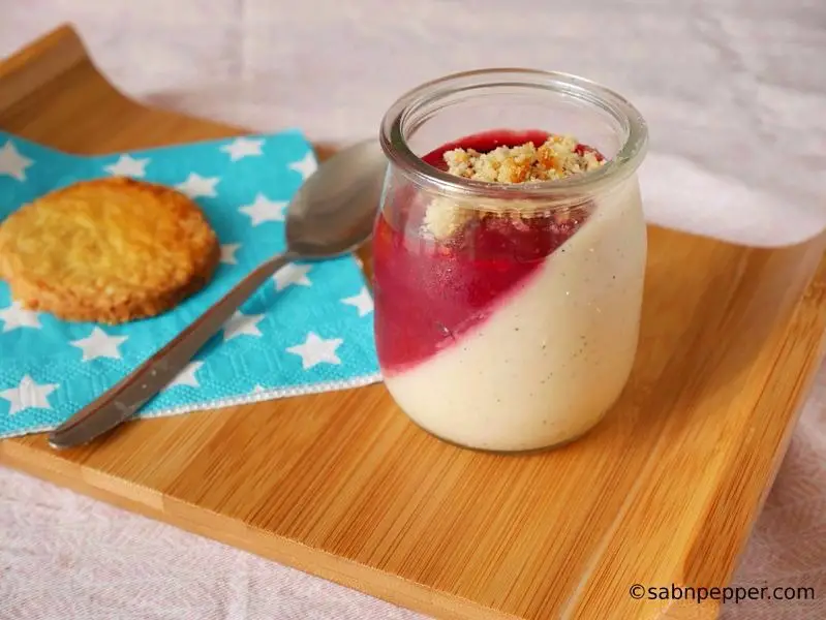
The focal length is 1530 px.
1. Need to know the nearer one: the raspberry sauce layer seen at x=452, y=265 or the spoon handle seen at x=160, y=366.
[A] the spoon handle
[B] the raspberry sauce layer
B
2. Camera-to-clear glass jar rim seen at x=528, y=81 range?
[A] 66.3 centimeters
[B] 23.5 centimeters
[C] 14.0 centimeters
[D] 39.4 centimeters
D
3. Is it the case that pixel x=543, y=386 is closer to the camera than pixel x=73, y=58?
[A] No
[B] Yes
B
4. Tell which is farther away: pixel x=249, y=313 or the panna cotta dessert seen at x=507, y=287.
[A] pixel x=249, y=313
[B] the panna cotta dessert seen at x=507, y=287
A
5. the depth at pixel x=105, y=264?
[A] 45.3 centimeters
[B] 30.9 centimeters
A
6. distance from the panna cotta dessert seen at x=507, y=287 to the spoon handle seen at x=160, y=366?
[A] 85.9 centimeters
[B] 11.1 centimeters
[C] 43.4 centimeters
[D] 21.9 centimeters
B
